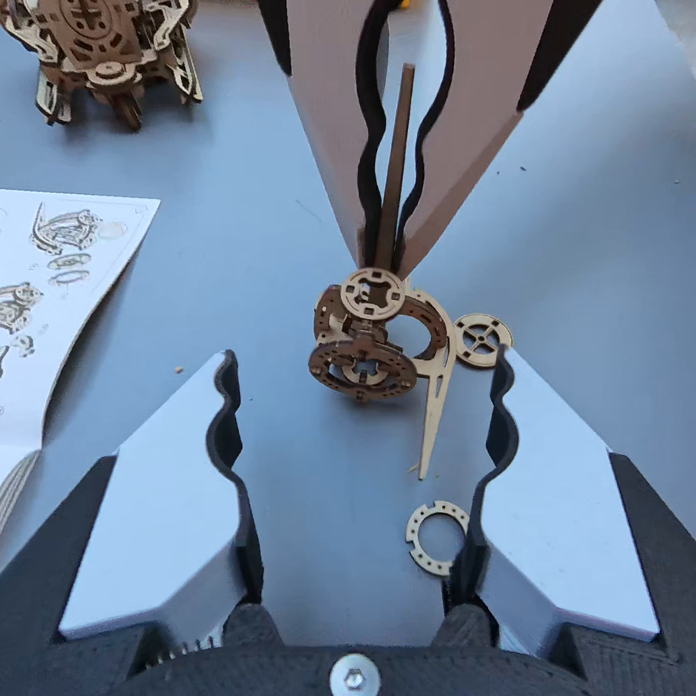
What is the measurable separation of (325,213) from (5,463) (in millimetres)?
188

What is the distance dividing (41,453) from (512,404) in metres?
0.180

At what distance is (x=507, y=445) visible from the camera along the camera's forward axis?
9.2cm

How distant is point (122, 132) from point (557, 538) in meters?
0.337

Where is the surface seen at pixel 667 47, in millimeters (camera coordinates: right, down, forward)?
(257, -238, 352)

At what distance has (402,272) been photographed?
0.153 meters

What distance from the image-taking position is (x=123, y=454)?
0.295ft

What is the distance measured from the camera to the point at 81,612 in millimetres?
60

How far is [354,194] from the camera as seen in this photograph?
0.438 ft

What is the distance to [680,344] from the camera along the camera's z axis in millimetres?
193

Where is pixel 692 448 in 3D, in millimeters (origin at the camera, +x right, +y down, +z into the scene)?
(142, 42, 164)

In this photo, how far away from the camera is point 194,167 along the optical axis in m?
0.275

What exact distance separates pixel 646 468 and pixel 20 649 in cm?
19.5

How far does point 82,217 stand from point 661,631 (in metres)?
0.294

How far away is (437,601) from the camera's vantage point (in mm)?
137

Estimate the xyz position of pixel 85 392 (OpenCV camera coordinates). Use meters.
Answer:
(-0.113, 0.021, 0.188)

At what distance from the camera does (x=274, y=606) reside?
13.8cm
